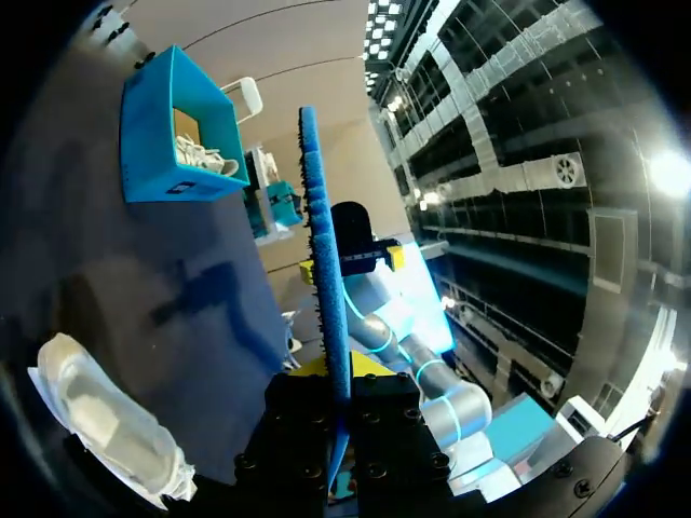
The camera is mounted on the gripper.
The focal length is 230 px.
I'd like the distance from the camera to the surface at [369, 164]. No need to be exact.
Approximately 235 centimetres.

For this image, determine the depth of the surface at [481, 370]. No need to be exact.
Approximately 528 centimetres.

Camera-to-surface at [235, 305] range? No need to be exact.
Approximately 62 centimetres.

Next, the distance between the surface at [235, 186] and the surface at [232, 345]. No need to be exact.
Approximately 43 centimetres.

From the camera, how far is the surface at [305, 137]? No need to be exact.
Approximately 8 centimetres.

Depth reading at the surface at [195, 159]? No need to be exact.
Approximately 38 centimetres.

Estimate the distance from the camera to the surface at [235, 186]. No need to be exact.
Approximately 54 centimetres.

